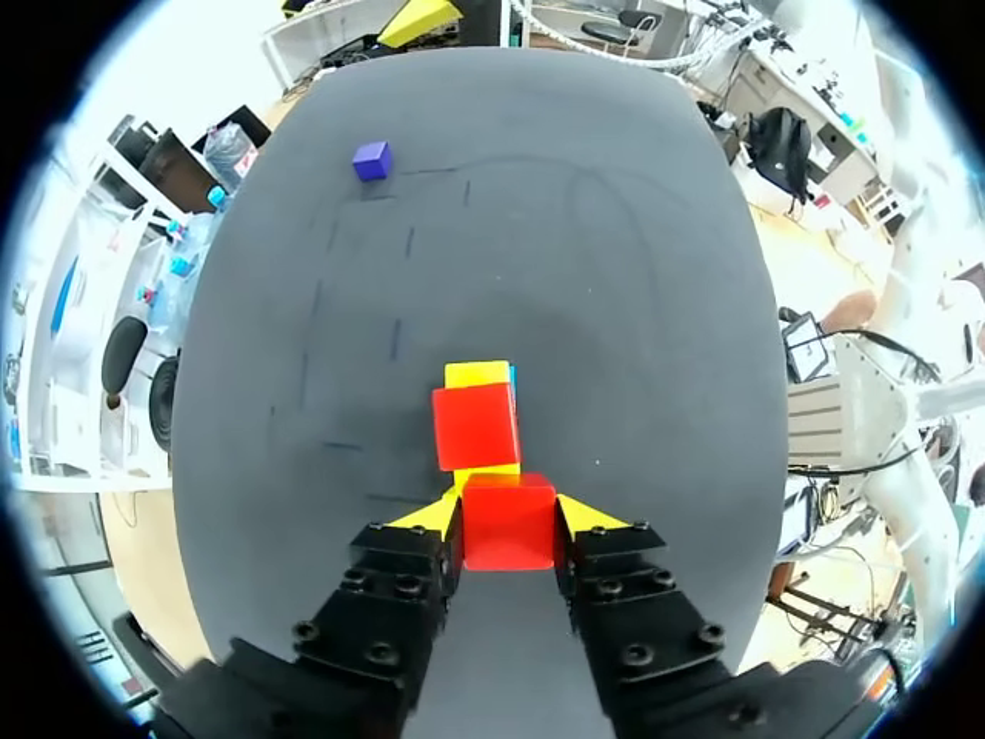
Before I pick it up, is the red cube near [477, 434] wider than 6 cm? (yes/no)

no

which of the red cube near [477, 434] and the small purple cube near [374, 160] does the camera see from farther away

the small purple cube

